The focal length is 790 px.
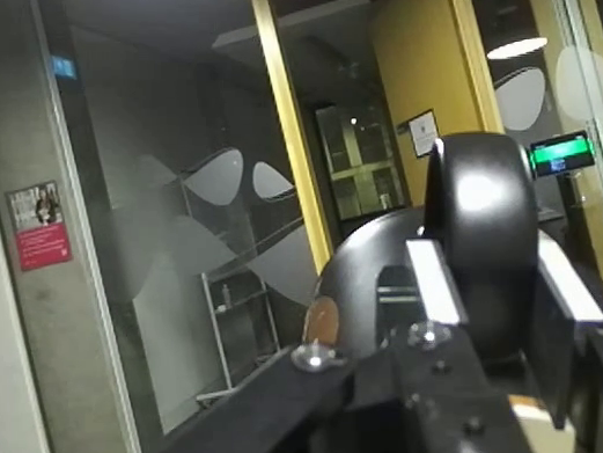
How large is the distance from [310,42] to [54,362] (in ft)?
7.568

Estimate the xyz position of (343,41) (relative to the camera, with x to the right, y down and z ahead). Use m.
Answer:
(0.258, -1.129, 4.777)

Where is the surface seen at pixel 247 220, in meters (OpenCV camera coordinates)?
(-0.282, -0.033, 4.194)

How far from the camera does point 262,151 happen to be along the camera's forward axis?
430.8 centimetres

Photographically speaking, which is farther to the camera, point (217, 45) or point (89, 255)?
point (217, 45)

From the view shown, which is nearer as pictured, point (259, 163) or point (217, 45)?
point (259, 163)

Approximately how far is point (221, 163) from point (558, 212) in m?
1.764

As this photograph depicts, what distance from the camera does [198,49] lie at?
5564mm

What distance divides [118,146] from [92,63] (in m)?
0.512

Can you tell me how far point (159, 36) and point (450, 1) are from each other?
7.299 feet

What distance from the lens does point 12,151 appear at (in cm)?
431.3

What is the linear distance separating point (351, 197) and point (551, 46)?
212.7 centimetres

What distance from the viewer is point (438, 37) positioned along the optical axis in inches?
155.75

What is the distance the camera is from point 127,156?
481.8 centimetres

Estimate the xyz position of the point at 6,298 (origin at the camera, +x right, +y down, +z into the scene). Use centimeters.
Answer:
(-158.0, 38.3, 433.9)

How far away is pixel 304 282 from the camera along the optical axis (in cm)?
409.7

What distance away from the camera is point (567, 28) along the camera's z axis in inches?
150.47

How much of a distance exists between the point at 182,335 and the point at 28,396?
1.039 m

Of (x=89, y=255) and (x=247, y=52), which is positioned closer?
(x=89, y=255)

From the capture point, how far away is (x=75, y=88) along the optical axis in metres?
4.471

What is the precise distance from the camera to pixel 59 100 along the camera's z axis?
4284 mm
